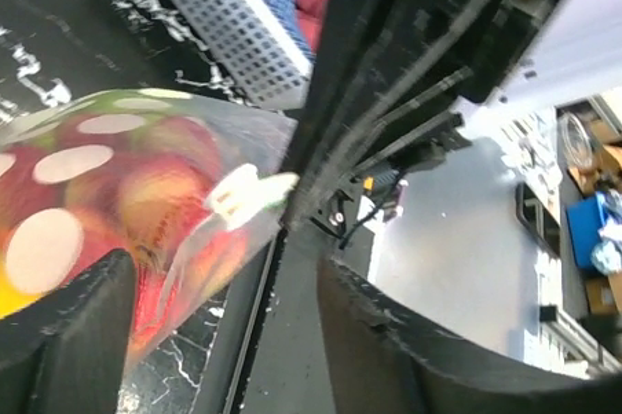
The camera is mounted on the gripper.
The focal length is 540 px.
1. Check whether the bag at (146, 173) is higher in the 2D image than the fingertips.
yes
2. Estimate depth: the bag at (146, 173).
approx. 19 cm
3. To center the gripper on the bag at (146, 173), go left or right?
left
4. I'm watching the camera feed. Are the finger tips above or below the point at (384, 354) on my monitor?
above
